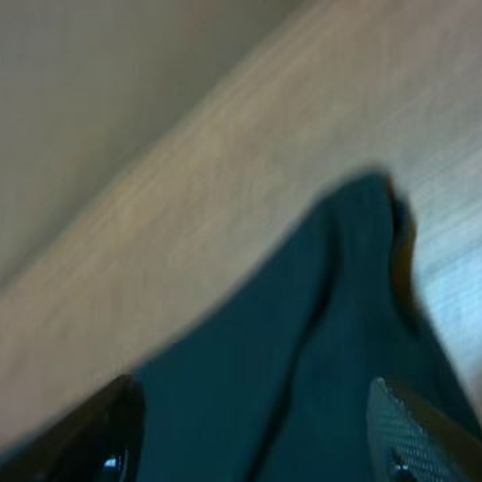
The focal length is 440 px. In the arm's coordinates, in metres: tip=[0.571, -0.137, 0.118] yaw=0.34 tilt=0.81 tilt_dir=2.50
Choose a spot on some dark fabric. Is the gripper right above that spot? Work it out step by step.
Dark fabric: at (256, 386)
Where the gripper would land: (387, 366)
Gap right in the picture: about -0.069 m
Gap up in the picture: about -0.013 m
Picture right, in the arm's axes = (cos(yaw), sin(yaw)) = (cos(0.34), sin(0.34)) = (0.943, 0.333)
Picture up, in the arm's axes = (-sin(yaw), cos(yaw)) = (-0.333, 0.943)
Move = gap right * picture right + gap up * picture up = -0.069 * (0.943, 0.333) + (-0.013) * (-0.333, 0.943) = (-0.061, -0.035) m
Goal = tip + move = (0.571, -0.137) + (-0.061, -0.035) = (0.510, -0.172) m
Length of the move = sqrt((-0.061)^2 + (-0.035)^2) = 0.070 m
Lined up (within 0.02 m)? 0.070 >= 0.02, so no
